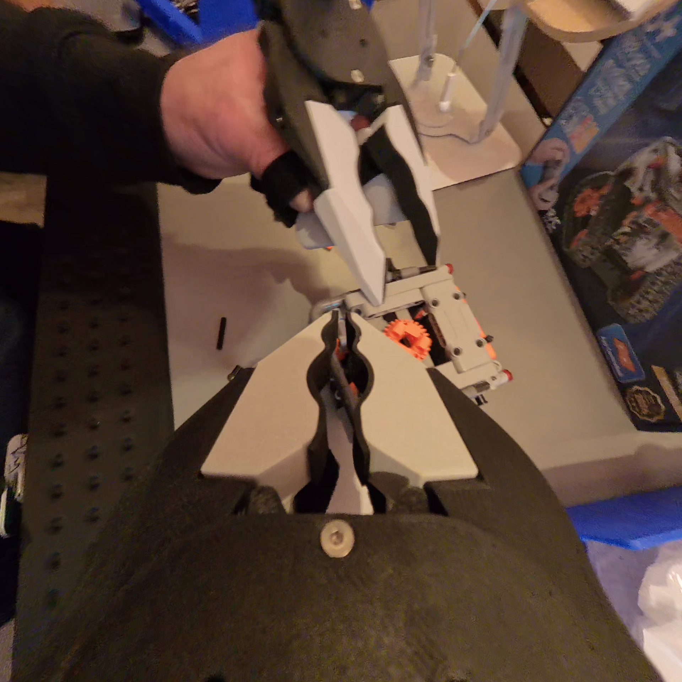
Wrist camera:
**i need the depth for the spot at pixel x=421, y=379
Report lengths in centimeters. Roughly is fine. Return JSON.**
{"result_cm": 9}

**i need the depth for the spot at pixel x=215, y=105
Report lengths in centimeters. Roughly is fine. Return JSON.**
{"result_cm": 15}

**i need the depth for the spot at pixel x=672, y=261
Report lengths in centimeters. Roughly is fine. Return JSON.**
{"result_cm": 22}

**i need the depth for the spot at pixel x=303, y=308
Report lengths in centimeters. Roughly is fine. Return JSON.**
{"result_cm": 28}

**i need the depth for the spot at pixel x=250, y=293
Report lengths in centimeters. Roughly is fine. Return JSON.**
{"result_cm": 29}

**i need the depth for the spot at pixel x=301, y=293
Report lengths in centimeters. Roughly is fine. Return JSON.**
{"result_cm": 29}

